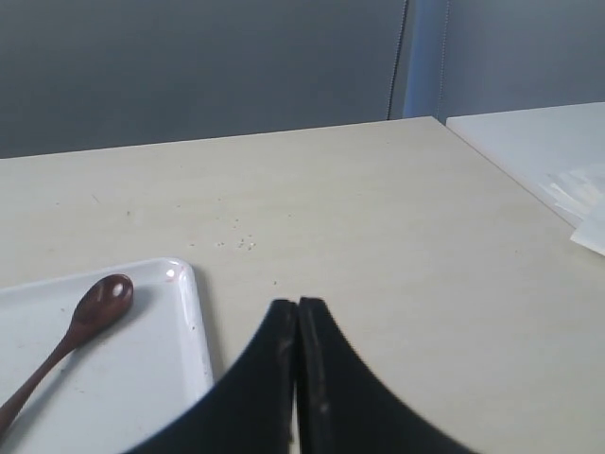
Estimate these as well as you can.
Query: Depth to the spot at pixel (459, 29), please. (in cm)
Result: 95.3 cm.
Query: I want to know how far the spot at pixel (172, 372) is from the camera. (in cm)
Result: 32.8 cm.
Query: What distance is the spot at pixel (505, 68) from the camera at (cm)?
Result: 92.1 cm.
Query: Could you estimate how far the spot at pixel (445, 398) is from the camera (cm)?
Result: 31.1 cm.
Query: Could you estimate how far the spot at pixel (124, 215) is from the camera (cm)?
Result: 50.2 cm.
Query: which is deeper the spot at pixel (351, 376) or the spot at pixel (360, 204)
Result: The spot at pixel (360, 204).
